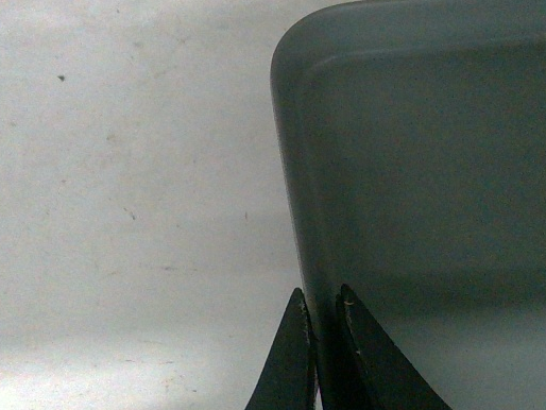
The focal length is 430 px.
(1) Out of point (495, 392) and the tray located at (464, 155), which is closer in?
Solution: Point (495, 392).
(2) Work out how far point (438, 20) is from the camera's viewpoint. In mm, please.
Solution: 153 millimetres.
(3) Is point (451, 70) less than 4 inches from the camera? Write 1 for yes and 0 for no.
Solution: 0
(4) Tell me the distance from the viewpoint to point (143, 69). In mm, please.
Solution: 179 millimetres.
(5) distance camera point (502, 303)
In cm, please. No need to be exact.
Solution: 11 centimetres.
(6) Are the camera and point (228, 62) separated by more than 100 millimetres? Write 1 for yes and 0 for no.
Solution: 1
